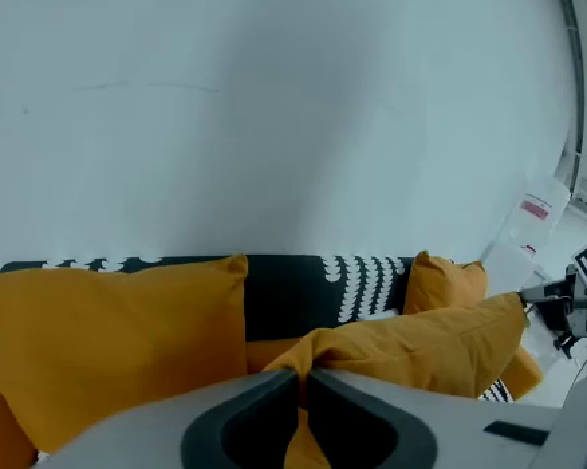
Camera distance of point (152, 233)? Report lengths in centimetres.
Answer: 32.3 centimetres.
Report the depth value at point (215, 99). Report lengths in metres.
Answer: 0.279 metres.
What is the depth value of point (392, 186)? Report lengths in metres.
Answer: 0.490 metres.
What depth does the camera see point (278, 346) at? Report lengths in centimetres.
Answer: 38.1 centimetres.
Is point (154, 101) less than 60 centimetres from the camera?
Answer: Yes.
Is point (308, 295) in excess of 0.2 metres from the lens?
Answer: Yes.
